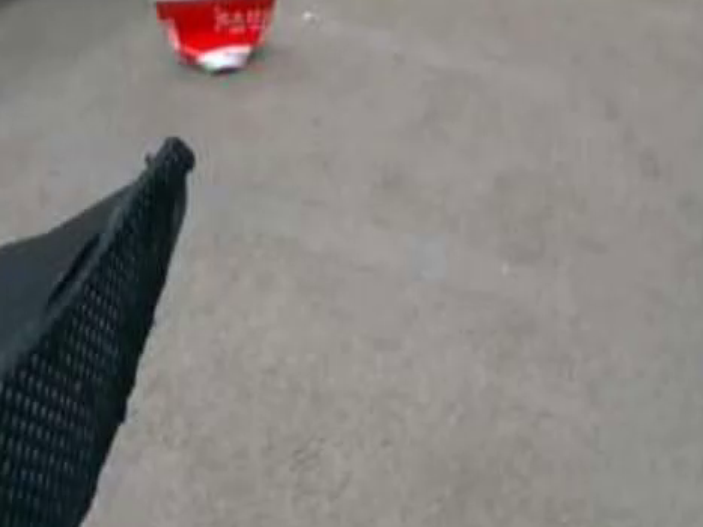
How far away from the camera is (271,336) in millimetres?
631

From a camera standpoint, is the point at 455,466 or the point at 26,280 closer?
the point at 26,280

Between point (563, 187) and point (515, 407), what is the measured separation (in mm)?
285

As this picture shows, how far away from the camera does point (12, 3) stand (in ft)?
3.706

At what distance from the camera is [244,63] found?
39.48 inches

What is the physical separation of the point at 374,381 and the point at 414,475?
0.082 metres

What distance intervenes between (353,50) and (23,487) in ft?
3.231

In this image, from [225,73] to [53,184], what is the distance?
0.265 meters

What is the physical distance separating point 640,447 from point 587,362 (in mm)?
79

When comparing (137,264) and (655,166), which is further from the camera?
(655,166)

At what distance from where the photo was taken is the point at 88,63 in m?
0.999

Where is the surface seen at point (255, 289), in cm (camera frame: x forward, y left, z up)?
(67.4, 8.3, -1.7)

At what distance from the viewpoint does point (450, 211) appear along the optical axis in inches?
29.90

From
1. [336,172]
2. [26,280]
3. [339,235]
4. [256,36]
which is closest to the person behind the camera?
[26,280]

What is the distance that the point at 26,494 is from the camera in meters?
0.081

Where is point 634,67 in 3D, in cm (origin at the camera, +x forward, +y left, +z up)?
(101.7, -41.2, 21.3)

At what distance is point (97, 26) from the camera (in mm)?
1086

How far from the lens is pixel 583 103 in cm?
93.1

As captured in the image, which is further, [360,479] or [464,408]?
[464,408]

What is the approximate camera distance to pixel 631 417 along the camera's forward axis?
0.557 m

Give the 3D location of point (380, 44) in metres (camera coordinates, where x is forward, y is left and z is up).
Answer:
(1.052, -0.043, 0.236)

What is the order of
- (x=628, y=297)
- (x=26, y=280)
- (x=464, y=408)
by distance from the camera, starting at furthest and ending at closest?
(x=628, y=297) → (x=464, y=408) → (x=26, y=280)

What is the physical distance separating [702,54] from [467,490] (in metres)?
0.782
